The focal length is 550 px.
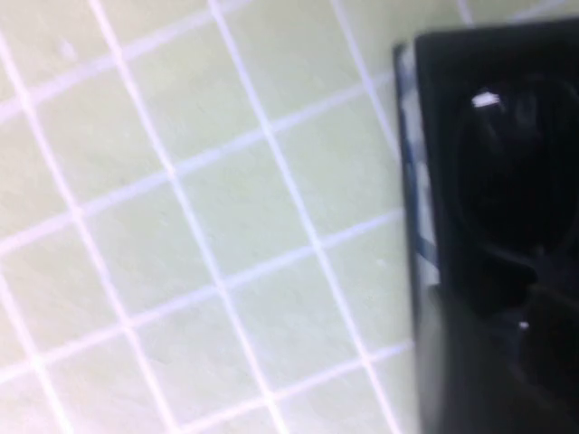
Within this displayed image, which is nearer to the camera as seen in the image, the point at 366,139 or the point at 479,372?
the point at 479,372

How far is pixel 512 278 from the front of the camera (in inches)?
7.18

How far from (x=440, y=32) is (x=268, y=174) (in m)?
0.079

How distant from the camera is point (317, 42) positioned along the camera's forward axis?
0.199 m

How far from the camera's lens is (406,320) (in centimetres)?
20.5

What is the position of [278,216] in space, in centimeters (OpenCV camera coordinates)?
(-0.4, -0.5, 20.5)

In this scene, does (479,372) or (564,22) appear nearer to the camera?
(479,372)

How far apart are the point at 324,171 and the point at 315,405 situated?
90 millimetres

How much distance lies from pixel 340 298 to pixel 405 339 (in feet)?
0.093

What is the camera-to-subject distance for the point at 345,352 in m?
0.208

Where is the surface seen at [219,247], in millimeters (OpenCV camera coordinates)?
(-26, 7, 208)

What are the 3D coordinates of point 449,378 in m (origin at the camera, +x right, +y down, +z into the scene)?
(0.023, 0.021, 0.077)

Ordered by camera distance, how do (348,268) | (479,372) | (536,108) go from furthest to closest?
(348,268), (536,108), (479,372)

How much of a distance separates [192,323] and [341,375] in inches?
2.39

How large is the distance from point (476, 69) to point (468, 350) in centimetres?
12.7

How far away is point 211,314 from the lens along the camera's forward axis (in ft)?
0.694

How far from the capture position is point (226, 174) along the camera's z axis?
0.674ft

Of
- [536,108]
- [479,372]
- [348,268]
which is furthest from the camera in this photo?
[348,268]

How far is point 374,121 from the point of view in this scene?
0.200 meters

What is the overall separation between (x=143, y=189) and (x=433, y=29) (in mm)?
121

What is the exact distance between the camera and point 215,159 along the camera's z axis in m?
0.205

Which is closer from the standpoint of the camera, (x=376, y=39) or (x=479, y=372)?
(x=479, y=372)

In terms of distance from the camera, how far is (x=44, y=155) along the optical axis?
210 millimetres
